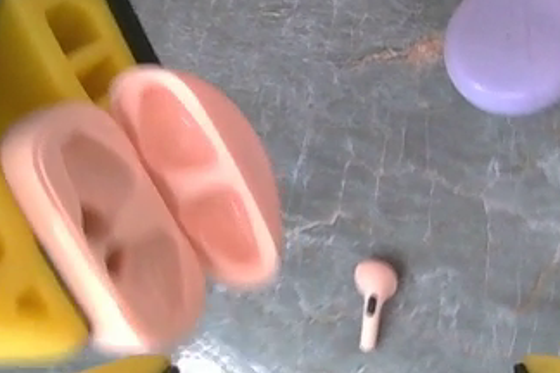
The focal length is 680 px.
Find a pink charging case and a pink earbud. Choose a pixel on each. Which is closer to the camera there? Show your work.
Pink charging case: pixel (151, 197), depth ≈ 12.7 cm
Pink earbud: pixel (377, 280), depth ≈ 24.5 cm
Comparison: 12.7 < 24.5
Closer to the camera: pink charging case
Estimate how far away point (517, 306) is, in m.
0.23
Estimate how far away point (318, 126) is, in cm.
27.6
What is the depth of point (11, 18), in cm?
12.1
